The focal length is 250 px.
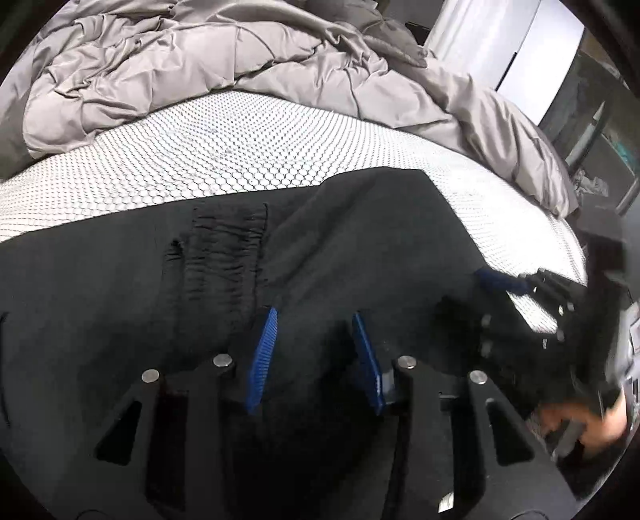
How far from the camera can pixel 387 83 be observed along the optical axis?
1.506 ft

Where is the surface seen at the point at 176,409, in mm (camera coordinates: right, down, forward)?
(-45, 52, 60)

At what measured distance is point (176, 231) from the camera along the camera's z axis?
166 millimetres

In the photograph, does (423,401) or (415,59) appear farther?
(415,59)

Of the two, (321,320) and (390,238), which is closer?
(321,320)

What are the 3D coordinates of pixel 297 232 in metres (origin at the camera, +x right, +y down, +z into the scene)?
(-0.012, -0.014, 0.180)

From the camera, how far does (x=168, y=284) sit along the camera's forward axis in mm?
143

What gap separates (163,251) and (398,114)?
20.84 inches

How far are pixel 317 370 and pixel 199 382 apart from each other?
73mm

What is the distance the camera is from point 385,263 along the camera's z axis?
176 mm

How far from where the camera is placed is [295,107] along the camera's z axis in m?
0.42

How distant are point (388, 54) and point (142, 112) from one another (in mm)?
569

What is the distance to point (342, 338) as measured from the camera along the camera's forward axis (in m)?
0.14

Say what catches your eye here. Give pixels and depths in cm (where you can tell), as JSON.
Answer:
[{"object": "gathered waistband", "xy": [228, 248], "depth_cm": 15.9}, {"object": "white honeycomb mattress", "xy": [240, 160]}, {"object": "rumpled grey duvet", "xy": [200, 60], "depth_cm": 33.1}]

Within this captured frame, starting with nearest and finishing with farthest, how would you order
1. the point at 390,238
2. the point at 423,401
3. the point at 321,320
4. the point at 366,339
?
the point at 423,401 < the point at 366,339 < the point at 321,320 < the point at 390,238

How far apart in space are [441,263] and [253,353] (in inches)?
6.40

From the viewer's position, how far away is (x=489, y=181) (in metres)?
0.50

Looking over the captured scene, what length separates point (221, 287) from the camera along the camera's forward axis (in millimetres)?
145
